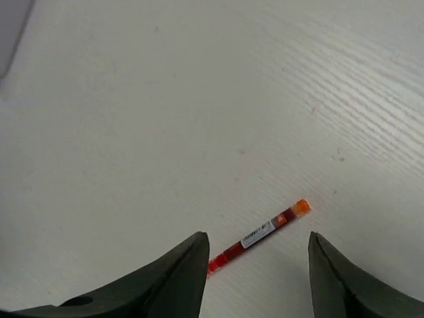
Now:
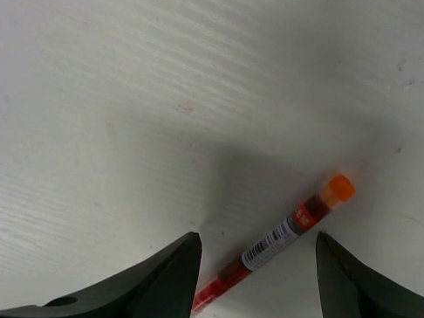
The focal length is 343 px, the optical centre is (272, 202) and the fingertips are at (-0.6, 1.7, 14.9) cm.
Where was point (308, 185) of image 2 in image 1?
[287, 202]
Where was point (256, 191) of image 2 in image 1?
[260, 202]
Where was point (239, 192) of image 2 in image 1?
[252, 201]
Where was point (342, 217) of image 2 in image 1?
[303, 221]
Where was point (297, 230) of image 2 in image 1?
[276, 225]
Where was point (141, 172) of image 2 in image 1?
[208, 180]
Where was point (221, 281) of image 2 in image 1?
[224, 255]
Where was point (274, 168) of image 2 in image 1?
[273, 190]
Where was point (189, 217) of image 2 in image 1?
[222, 211]
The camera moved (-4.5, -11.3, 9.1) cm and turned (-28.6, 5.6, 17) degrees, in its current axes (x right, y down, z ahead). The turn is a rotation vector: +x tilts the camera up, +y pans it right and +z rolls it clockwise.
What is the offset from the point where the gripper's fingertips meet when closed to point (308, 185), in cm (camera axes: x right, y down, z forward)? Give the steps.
Match in image 1: (287, 202)
Lens distortion: small
Corrected for the turn = (287, 202) rotated by (28.6, -5.6, -17) degrees = (224, 18)
Disparity in y = 18 - 185 = -167 px
Pixels from centre = 18 - 202 = -184 px
Depth = (focal length * move down - pixels from centre * move ahead) / disparity = (343 * (-11.3) - (-184) * 9.1) / (-167) = (-3875.9 - (-1674.4)) / (-167) = -2201.5 / (-167) = 13.2 cm
Right of the camera = (x - centre x) * depth / focal length = (308 - 272) * 13.2 / 343 = 1.4 cm
Down from the camera = (y - centre y) * depth / focal length = (185 - 202) * 13.2 / 343 = -0.7 cm
From the fingertips = (right, down, depth) - fingertips = (1.4, -0.7, 13.2) - (-0.6, 1.7, 14.9) = (2.0, -2.4, -1.7) cm
Between the fingers? no
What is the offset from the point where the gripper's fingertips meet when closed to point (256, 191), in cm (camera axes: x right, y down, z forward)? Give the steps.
Match in image 1: (260, 202)
Lens distortion: small
Corrected for the turn = (260, 202) rotated by (28.6, -5.6, -17) degrees = (194, 27)
Disparity in y = 27 - 191 = -164 px
Pixels from centre = 27 - 202 = -175 px
Depth = (focal length * move down - pixels from centre * move ahead) / disparity = (343 * (-11.3) - (-175) * 9.1) / (-164) = (-3875.9 - (-1592.5)) / (-164) = -2283.4 / (-164) = 13.9 cm
Right of the camera = (x - centre x) * depth / focal length = (256 - 272) * 13.9 / 343 = -0.6 cm
Down from the camera = (y - centre y) * depth / focal length = (191 - 202) * 13.9 / 343 = -0.4 cm
From the fingertips = (right, down, depth) - fingertips = (-0.6, -0.4, 13.9) - (-0.6, 1.7, 14.9) = (0.0, -2.1, -1.0) cm
Between the fingers? no
